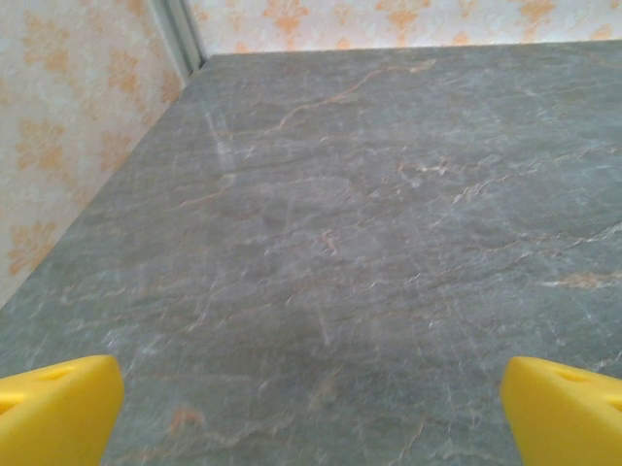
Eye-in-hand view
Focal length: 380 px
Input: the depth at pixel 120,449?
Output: Approximately 0.199 m
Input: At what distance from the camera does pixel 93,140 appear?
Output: Approximately 0.410 m
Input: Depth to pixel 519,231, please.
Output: Approximately 0.251 m
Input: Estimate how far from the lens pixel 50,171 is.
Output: Approximately 0.364 m
